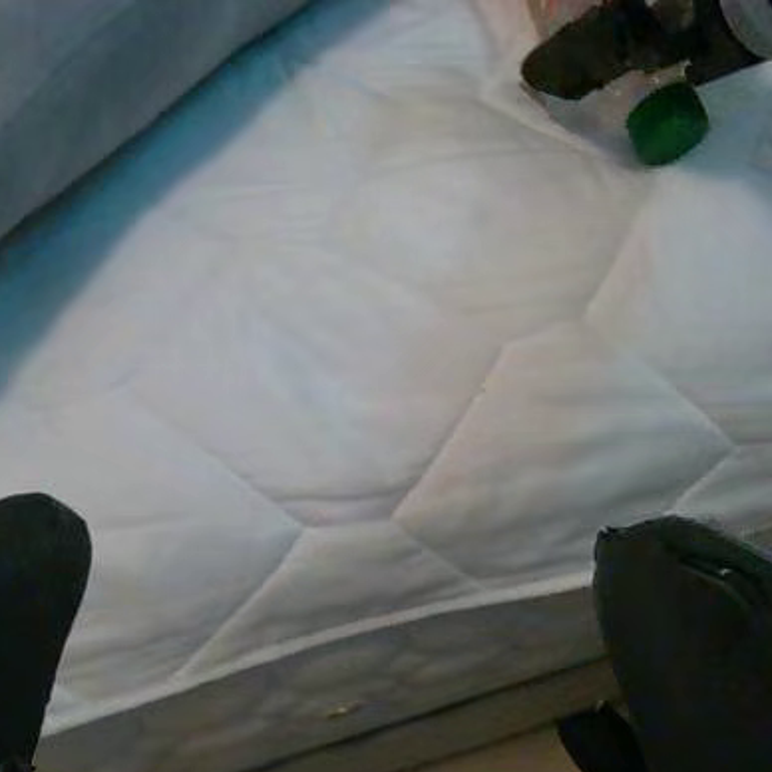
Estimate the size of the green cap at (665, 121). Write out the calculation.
Actual size ≈ 2.9 cm
Edge pixels: (649, 93), (684, 154)
Apparent size = √((684 - 649)² + (154 - 93)²) = 70 px
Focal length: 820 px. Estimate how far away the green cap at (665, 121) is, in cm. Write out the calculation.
Distance from the camera = focal length · actual size / apparent size = 820 · 2.9 / 70 = 34.0 cm
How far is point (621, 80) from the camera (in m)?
0.369
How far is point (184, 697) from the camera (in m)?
0.372
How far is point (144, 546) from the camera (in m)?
0.315
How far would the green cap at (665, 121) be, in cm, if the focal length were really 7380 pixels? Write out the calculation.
Distance from the camera = focal length · actual size / apparent size = 7380 · 2.9 / 70 = 305.7 cm
